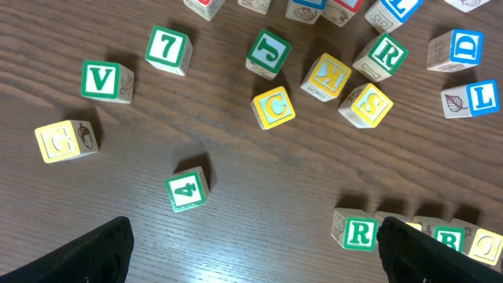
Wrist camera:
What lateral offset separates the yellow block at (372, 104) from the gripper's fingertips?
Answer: right by 11 centimetres
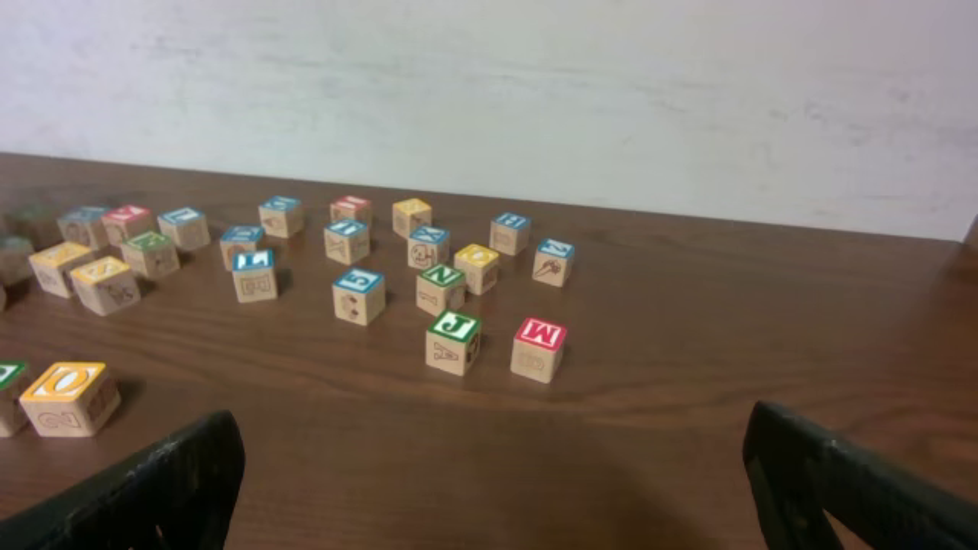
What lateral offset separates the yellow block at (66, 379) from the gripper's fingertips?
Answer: left by 24 centimetres
